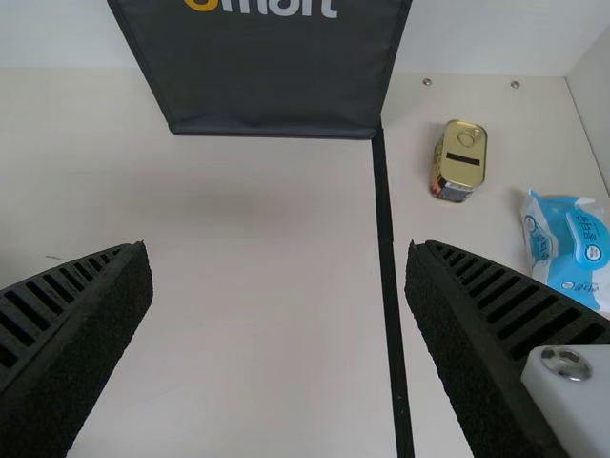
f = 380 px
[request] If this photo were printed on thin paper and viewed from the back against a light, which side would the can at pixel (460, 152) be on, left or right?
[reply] left
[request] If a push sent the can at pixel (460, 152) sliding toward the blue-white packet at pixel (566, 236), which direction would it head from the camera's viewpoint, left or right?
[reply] right
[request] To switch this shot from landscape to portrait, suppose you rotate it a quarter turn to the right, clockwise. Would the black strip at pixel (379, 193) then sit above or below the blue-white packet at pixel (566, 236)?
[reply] above
